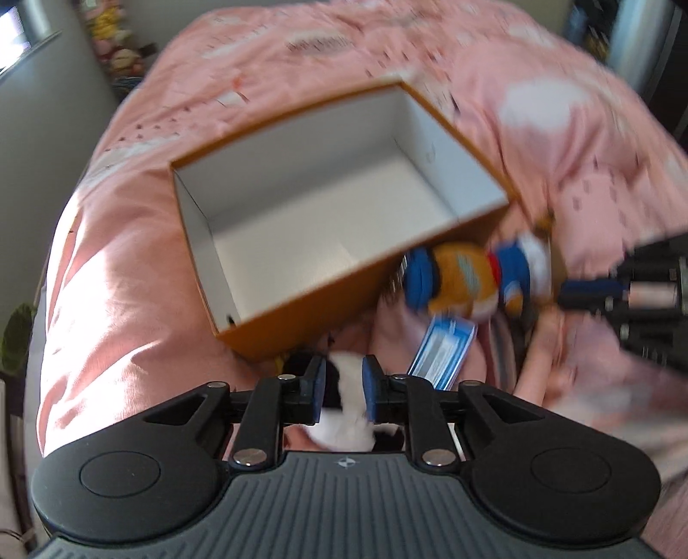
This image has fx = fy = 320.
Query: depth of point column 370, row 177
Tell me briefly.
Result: 15.5 inches, roughly.
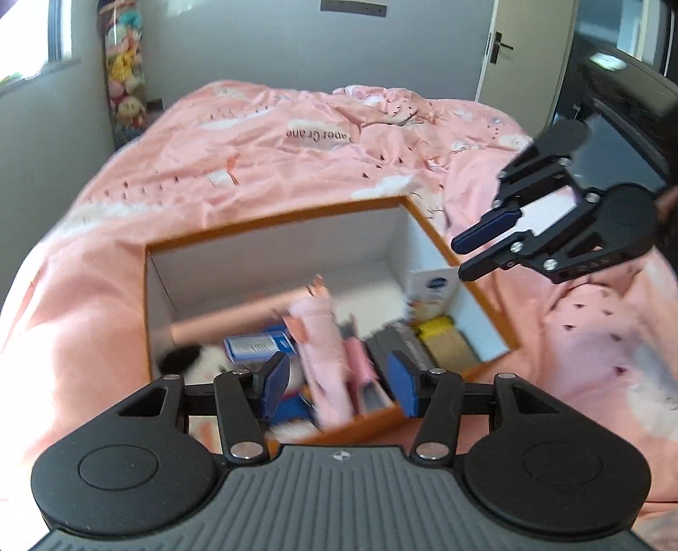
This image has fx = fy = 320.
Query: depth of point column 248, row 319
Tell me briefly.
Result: 12.4 inches, roughly.
